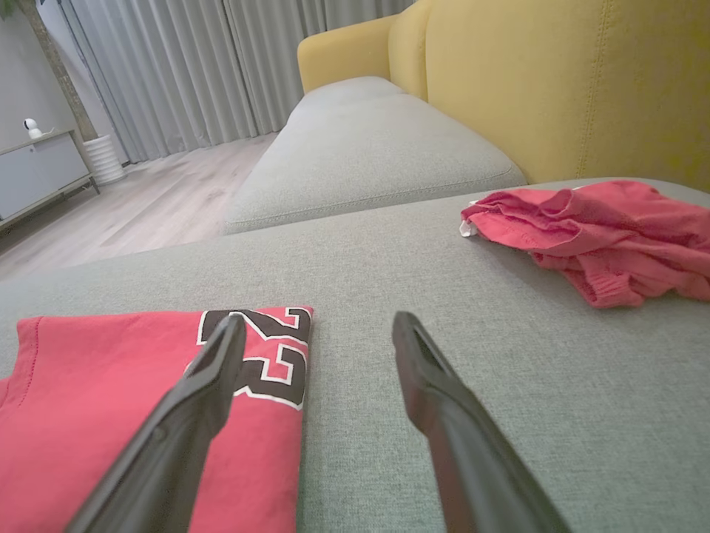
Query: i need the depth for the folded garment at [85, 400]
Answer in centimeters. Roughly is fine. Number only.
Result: 19
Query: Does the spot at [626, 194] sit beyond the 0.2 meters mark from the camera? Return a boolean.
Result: True
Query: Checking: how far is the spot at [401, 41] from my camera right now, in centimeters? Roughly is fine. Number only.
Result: 188
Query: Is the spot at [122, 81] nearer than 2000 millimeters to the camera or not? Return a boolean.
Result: False
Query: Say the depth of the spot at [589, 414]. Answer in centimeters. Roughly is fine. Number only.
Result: 19
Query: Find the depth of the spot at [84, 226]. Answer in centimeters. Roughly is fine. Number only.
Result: 202
